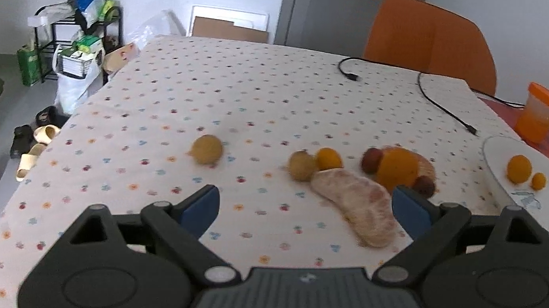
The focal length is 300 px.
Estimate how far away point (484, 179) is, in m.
0.34
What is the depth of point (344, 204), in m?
0.24
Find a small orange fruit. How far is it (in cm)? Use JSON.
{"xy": [520, 168], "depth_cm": 32.4}
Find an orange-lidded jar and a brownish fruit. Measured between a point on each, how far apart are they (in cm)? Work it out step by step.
Orange-lidded jar: at (544, 105), depth ≈ 46.8 cm
Brownish fruit: at (302, 166), depth ≈ 26.4 cm
Difference across the image ≈ 50.1 cm
Depth difference = 46.8 - 26.4 = 20.4 cm
Straight-line distance = √(difference across the image² + depth difference²) = √(50.1² + 20.4²) = 54.1 cm
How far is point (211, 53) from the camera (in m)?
0.48
